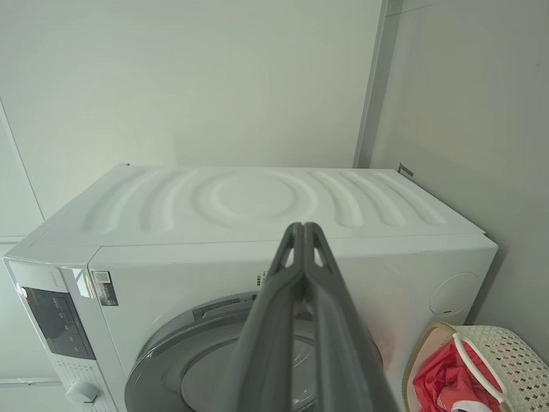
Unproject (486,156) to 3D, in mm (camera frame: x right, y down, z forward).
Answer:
(290, -68, 365)

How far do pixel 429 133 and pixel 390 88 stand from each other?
0.18m

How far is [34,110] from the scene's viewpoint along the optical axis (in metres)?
0.57

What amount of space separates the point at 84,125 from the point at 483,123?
2.353ft

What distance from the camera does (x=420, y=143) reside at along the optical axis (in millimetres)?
506

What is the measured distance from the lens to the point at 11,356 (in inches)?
34.88

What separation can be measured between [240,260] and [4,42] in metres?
0.61

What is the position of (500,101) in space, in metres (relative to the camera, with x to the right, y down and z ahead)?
(0.291, -0.135, 0.338)

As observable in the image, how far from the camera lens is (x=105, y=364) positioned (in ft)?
1.12

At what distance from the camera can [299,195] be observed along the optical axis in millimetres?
429

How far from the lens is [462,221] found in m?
0.38

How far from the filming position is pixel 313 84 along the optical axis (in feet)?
2.00

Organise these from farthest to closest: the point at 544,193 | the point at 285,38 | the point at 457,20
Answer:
1. the point at 285,38
2. the point at 457,20
3. the point at 544,193

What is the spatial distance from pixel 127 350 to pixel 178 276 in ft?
0.41

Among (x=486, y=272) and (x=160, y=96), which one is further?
(x=160, y=96)

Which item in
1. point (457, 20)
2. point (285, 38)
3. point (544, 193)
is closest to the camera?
point (544, 193)

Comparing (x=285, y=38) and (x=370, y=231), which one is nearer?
(x=370, y=231)

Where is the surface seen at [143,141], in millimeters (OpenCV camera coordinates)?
(-282, -141, 622)

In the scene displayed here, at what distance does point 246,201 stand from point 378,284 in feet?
0.68

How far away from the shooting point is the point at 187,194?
41.5 centimetres

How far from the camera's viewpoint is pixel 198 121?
0.62m

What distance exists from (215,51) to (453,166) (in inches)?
19.14
